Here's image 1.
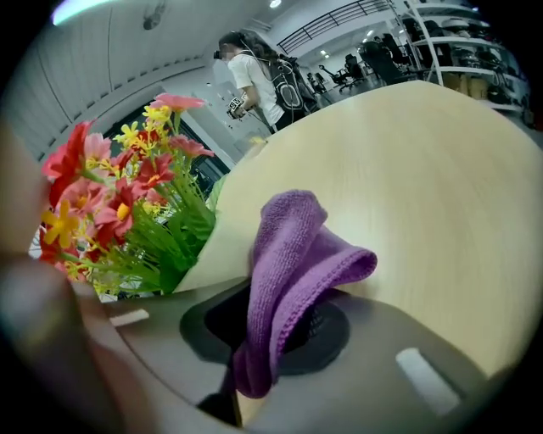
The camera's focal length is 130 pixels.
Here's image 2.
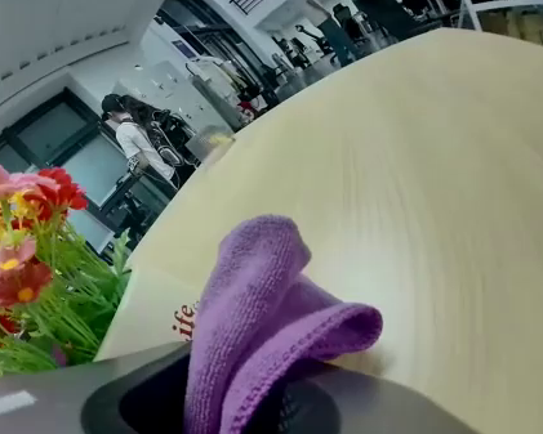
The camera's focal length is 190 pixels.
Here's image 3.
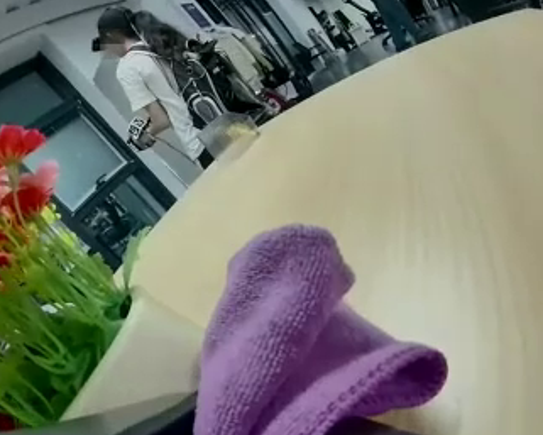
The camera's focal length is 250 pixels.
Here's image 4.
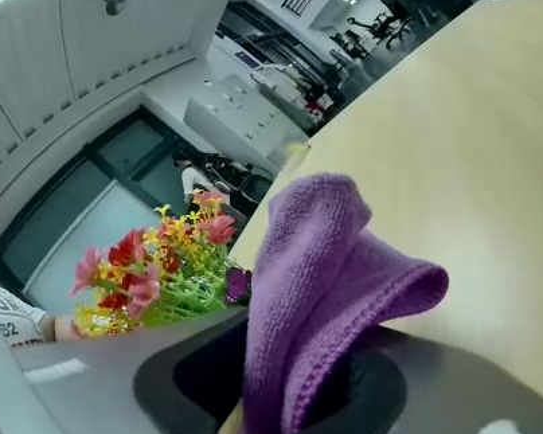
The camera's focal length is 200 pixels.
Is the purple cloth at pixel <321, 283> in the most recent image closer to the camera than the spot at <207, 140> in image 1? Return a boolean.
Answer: true
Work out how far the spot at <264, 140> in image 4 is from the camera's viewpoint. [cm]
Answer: 230 cm
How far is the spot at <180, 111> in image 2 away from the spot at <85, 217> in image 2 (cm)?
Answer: 168 cm
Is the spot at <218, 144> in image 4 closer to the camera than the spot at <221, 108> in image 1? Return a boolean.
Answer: false
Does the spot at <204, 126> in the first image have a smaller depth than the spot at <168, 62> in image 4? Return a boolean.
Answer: true
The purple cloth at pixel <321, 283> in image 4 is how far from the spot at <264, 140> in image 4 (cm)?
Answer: 242 cm
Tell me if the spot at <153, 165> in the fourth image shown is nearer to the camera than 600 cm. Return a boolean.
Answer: true
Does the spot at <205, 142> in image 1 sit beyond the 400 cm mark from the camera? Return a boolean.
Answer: false
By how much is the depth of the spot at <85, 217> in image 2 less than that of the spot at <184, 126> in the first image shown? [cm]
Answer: 34 cm
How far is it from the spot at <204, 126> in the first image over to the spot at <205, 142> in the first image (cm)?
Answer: 39 cm
